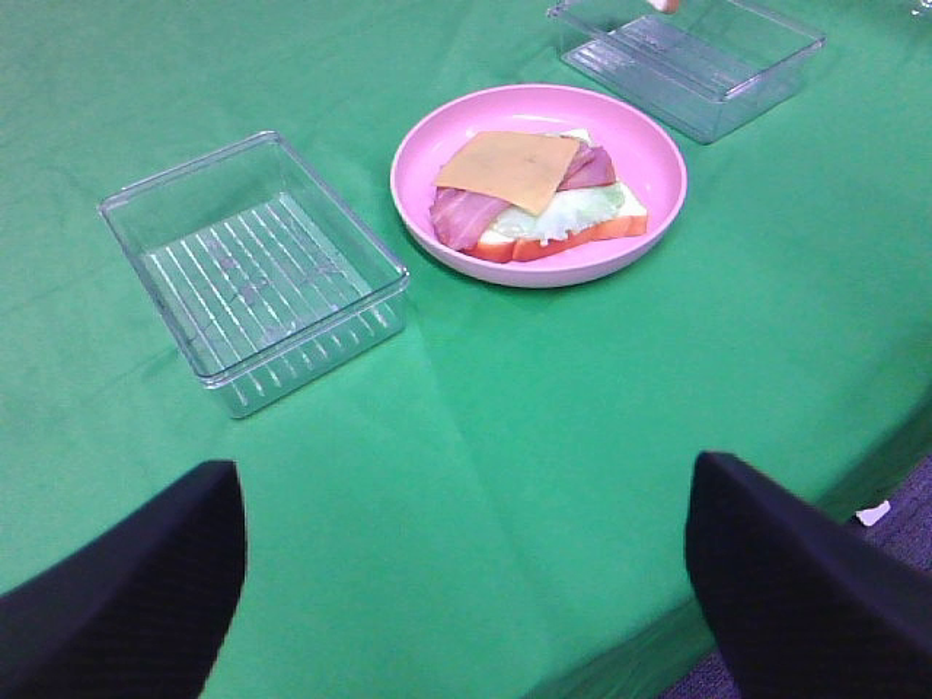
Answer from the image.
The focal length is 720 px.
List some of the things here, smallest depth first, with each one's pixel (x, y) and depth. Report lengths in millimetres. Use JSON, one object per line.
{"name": "sandwich", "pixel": [507, 197], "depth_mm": 489}
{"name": "clear plastic basket", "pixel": [265, 281], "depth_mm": 493}
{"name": "pink plate", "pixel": [645, 156], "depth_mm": 538}
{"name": "clear plastic basket", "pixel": [705, 69], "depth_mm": 642}

